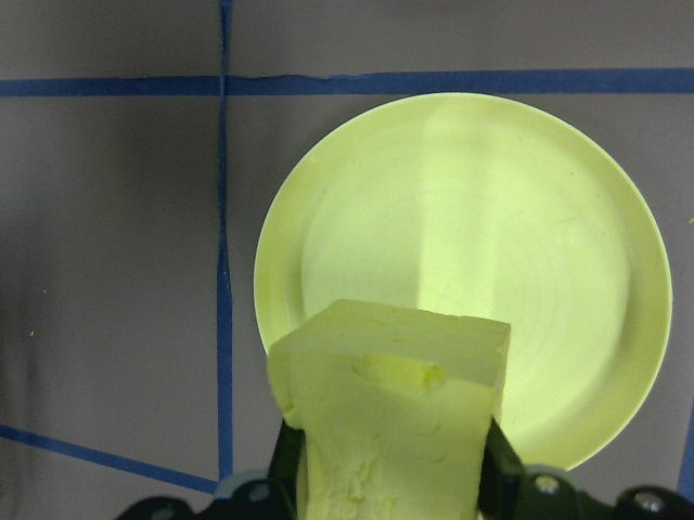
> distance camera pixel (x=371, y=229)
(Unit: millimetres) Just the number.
249
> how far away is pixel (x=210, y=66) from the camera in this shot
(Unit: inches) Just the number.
10.4
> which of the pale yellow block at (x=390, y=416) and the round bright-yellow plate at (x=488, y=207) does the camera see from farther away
round bright-yellow plate
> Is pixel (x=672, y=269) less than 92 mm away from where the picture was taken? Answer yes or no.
no
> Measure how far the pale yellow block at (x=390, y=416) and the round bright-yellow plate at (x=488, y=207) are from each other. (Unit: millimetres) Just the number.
128
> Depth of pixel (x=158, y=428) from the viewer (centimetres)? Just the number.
32.0
